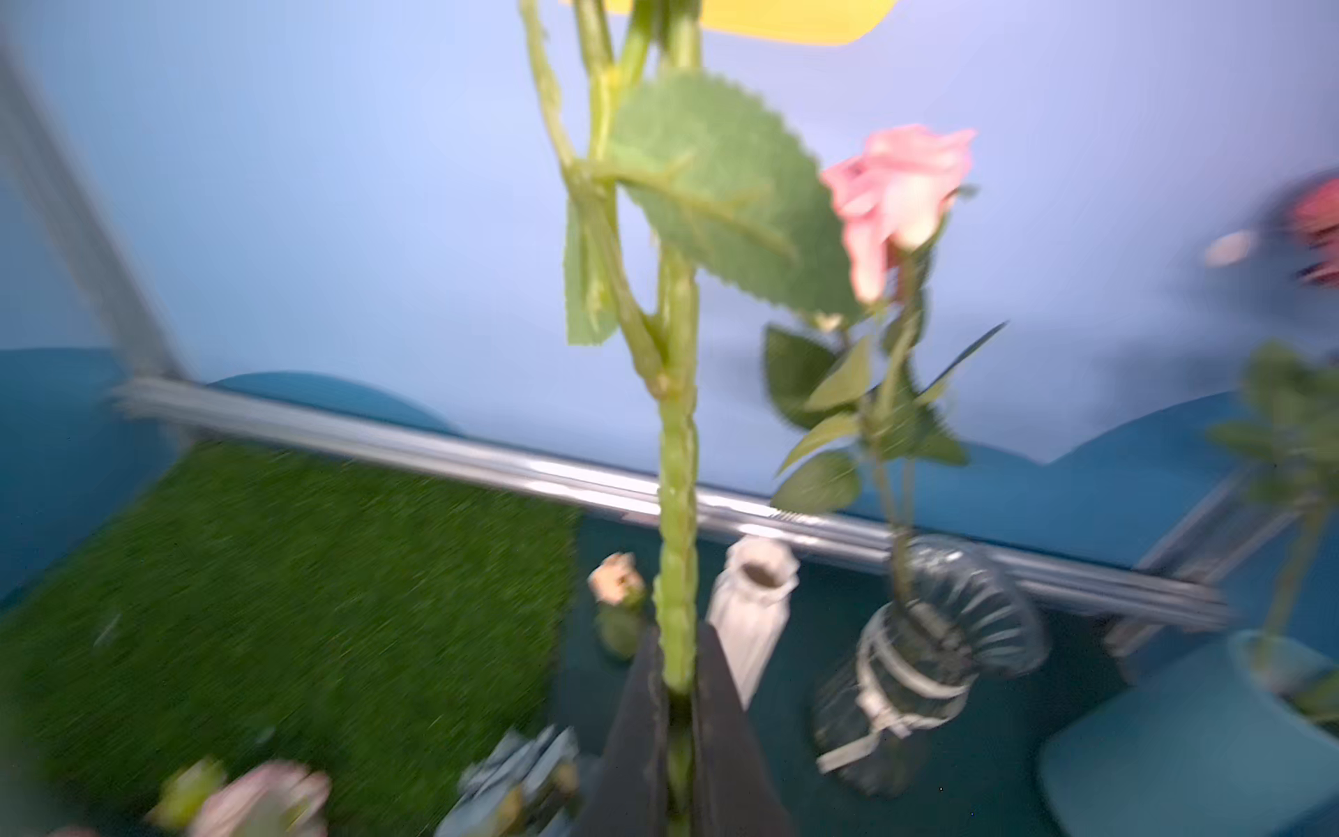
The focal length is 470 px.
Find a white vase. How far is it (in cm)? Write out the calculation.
Pixel: (755, 582)
Edge pixels: (708, 609), (781, 630)
Size in pixels = sqrt((781 - 708)**2 + (630 - 609)**2) = 76 px
Real size ~ 5.5 cm
Depth = focal length * real size / size in pixels = 470 * 5.5 / 76 = 34.0 cm
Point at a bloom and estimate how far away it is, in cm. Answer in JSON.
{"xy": [895, 187], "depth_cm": 21.7}
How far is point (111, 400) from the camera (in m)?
0.543
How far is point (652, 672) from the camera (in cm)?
8.5
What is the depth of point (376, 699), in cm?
41.3
